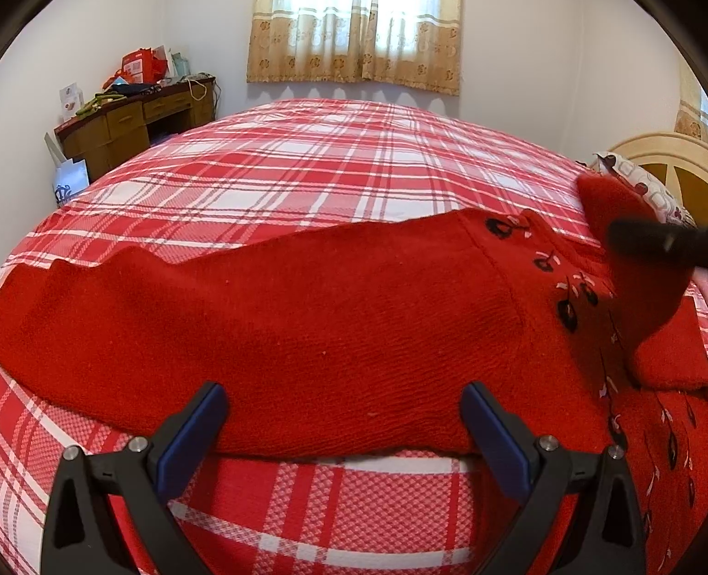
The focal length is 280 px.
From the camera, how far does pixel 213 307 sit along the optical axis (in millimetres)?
138

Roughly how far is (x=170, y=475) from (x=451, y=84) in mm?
2201

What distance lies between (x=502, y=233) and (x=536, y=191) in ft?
0.80

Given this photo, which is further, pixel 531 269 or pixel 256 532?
pixel 531 269

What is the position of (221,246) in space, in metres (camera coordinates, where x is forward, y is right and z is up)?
(0.191, -0.099, 0.032)

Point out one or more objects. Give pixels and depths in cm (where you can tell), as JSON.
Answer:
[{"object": "lifted sleeve", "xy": [647, 290]}, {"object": "red plaid bedspread", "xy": [341, 174], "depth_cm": 30.3}, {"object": "sweater", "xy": [304, 320], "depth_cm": 13.8}, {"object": "patterned pillow", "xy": [644, 192]}]

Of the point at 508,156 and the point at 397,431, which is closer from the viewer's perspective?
the point at 397,431

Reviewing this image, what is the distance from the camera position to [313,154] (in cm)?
35.0

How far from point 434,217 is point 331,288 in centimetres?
12.5

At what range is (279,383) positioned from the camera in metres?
0.11

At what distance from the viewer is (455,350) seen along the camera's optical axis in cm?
12.9

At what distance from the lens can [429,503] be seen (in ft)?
0.27

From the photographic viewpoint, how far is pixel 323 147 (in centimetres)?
38.3

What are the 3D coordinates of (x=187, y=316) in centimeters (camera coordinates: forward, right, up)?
(13.0, -8.9, -1.5)

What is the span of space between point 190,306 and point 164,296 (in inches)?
0.86

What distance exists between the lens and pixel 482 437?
85 millimetres

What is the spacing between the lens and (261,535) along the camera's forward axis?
6.8 cm

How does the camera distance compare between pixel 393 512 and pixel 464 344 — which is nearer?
pixel 393 512
